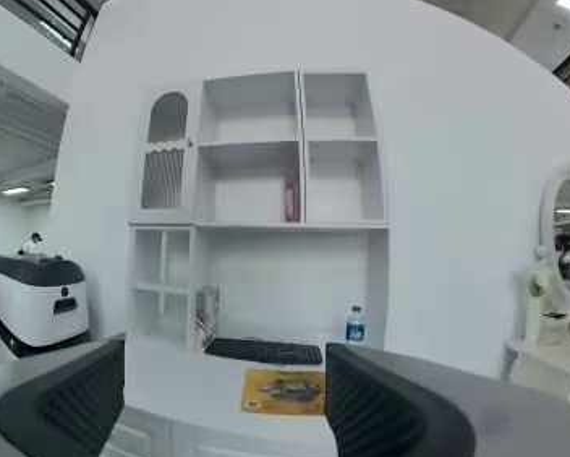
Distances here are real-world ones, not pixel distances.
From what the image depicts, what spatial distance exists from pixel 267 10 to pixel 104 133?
1.35m

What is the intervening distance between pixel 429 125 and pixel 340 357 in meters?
1.33

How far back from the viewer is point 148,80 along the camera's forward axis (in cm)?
128.6

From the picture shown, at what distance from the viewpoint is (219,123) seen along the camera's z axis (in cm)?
114.5

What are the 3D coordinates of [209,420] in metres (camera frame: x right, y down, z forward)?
(-0.156, 0.458, 0.471)

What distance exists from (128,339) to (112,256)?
0.60 m

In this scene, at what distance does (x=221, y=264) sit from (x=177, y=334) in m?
0.39

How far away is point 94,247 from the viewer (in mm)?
1202

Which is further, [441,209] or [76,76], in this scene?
[76,76]

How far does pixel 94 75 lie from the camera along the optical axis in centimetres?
137.5

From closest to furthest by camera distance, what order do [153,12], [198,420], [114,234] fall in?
1. [198,420]
2. [114,234]
3. [153,12]

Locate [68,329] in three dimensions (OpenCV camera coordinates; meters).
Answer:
(-1.074, 0.535, 0.883)

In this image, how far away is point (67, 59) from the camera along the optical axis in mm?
1279

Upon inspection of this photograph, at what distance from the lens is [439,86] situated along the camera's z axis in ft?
3.64

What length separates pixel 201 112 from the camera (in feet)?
2.98

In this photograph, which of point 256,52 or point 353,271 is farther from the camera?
point 256,52

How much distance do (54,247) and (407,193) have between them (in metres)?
2.19

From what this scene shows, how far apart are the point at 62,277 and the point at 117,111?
1141 mm

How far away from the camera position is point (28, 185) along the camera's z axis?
2642mm

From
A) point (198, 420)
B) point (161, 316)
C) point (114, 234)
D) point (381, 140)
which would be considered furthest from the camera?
point (114, 234)

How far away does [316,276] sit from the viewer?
1.10 m

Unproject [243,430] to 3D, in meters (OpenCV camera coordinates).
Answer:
(-0.072, 0.459, 0.458)

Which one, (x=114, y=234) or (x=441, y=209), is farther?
(x=114, y=234)
